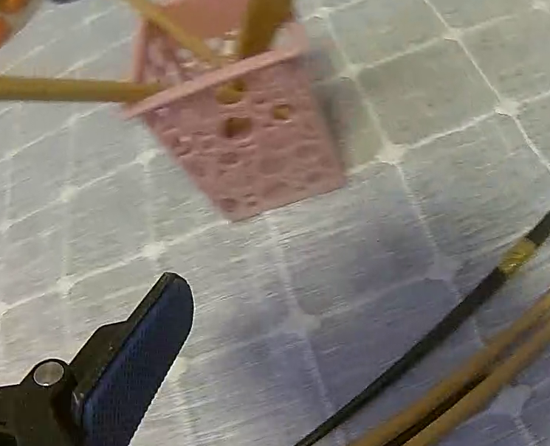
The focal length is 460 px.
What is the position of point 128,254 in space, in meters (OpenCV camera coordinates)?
(-0.088, 0.021, 0.263)

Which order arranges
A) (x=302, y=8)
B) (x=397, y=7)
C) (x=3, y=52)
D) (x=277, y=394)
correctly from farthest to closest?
1. (x=3, y=52)
2. (x=302, y=8)
3. (x=397, y=7)
4. (x=277, y=394)

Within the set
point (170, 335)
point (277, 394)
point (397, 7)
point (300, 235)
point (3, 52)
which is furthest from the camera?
point (3, 52)

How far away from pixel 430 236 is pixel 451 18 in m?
0.16

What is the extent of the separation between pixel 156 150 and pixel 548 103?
0.801ft

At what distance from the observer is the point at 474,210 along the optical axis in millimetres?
204

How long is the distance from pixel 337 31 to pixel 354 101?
0.07 meters

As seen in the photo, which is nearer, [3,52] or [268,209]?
[268,209]

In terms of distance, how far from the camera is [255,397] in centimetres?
20.3

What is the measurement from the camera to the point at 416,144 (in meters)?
0.23

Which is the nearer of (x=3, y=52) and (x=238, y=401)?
(x=238, y=401)

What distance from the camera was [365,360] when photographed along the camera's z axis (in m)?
0.19

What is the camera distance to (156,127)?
0.18m

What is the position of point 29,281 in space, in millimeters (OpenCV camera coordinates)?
(-172, 45, 282)

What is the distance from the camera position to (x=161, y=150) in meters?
0.29

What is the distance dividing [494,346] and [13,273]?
1.002 feet

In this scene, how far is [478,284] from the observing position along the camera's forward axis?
0.19m

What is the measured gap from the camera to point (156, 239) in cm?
26.2

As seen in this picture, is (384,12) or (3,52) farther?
(3,52)

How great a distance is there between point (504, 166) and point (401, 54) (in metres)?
0.10

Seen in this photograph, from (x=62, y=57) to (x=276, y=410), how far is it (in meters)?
0.37

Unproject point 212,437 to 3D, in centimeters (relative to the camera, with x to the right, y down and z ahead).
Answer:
(-3.4, 10.3, 20.1)

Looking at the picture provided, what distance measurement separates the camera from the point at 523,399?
0.520ft
